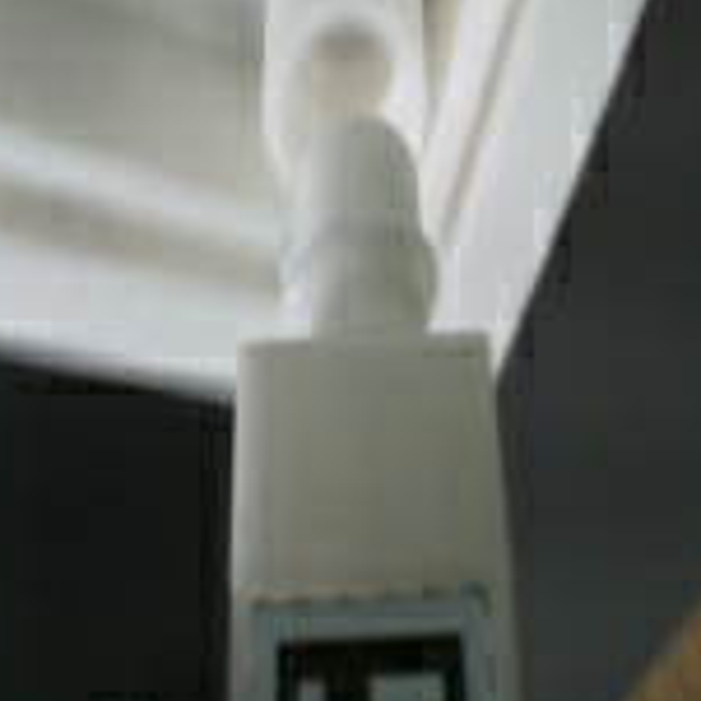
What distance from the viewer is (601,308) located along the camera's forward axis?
22.5cm

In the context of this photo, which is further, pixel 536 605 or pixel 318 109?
pixel 536 605

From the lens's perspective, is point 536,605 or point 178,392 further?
point 536,605

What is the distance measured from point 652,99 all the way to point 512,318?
0.158 ft

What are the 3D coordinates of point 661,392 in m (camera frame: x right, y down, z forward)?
(0.102, 0.008, 0.246)

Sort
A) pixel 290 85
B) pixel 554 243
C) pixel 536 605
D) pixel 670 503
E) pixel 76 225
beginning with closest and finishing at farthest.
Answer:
pixel 290 85
pixel 76 225
pixel 554 243
pixel 670 503
pixel 536 605

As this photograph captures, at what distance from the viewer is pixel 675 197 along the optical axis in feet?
0.67

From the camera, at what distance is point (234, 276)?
17.3 centimetres

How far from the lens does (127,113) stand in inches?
6.12

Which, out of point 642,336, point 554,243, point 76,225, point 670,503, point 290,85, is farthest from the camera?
point 670,503

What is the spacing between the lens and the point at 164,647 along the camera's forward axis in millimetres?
317

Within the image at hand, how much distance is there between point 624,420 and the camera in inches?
9.96

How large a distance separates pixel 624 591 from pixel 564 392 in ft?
0.31

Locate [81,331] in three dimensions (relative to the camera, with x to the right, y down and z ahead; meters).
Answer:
(-0.064, -0.003, 0.173)

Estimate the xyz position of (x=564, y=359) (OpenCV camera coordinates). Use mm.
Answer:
(68, 2, 236)

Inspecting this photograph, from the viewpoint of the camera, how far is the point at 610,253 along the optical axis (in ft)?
0.70

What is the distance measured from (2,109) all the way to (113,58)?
0.02m

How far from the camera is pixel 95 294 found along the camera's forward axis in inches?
6.61

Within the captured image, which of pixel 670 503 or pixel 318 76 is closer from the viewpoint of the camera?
pixel 318 76

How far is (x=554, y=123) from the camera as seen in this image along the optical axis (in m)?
0.15

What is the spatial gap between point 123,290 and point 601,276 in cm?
13.5
